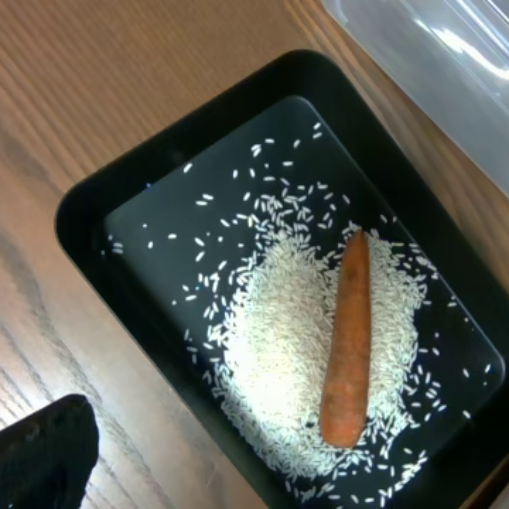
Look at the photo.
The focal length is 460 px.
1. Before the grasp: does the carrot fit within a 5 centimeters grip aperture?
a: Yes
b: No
a
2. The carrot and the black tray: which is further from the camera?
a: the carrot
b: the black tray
b
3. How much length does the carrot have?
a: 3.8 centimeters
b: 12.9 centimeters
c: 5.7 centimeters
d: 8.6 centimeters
b
